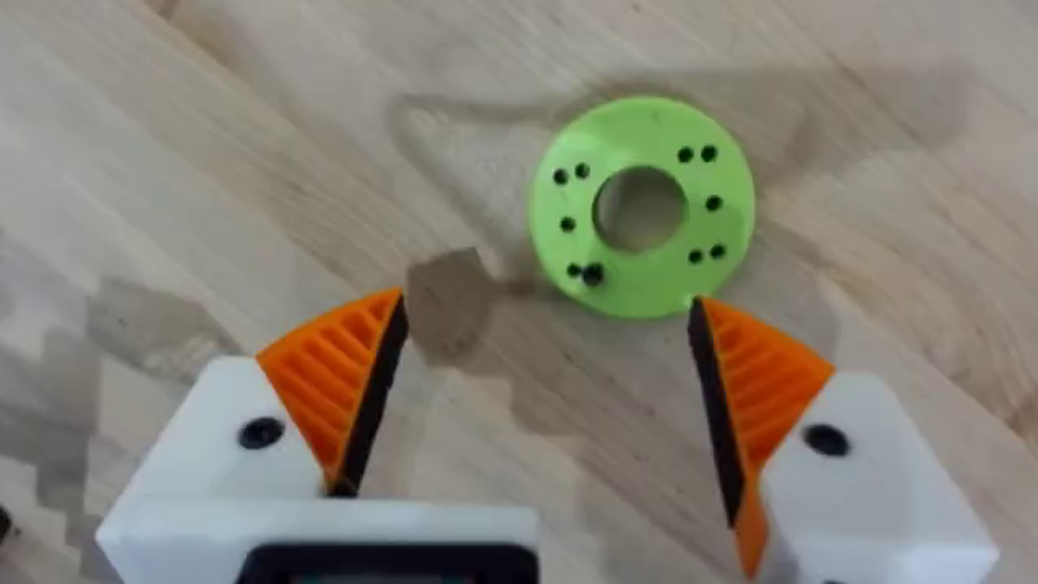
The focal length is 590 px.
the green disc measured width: 3 inches
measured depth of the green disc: 9 inches
